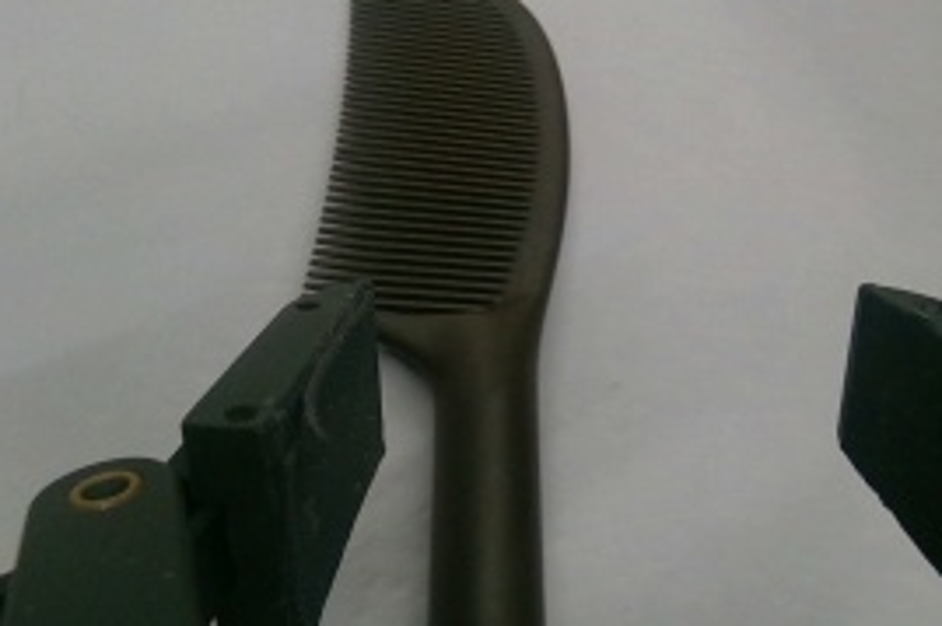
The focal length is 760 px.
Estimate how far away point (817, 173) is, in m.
0.204
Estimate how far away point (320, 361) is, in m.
0.082
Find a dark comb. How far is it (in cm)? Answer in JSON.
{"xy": [446, 204], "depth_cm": 16.2}
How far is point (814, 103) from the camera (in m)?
0.217
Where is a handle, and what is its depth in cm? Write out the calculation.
Position in the image: (488, 613)
Edges: (432, 554), (541, 554)
Apparent size = 541 - 432 = 109 px
Real size ~ 1.8 cm
Distance = focal length * real size / apparent size = 760 * 1.8 / 109 = 12.6 cm
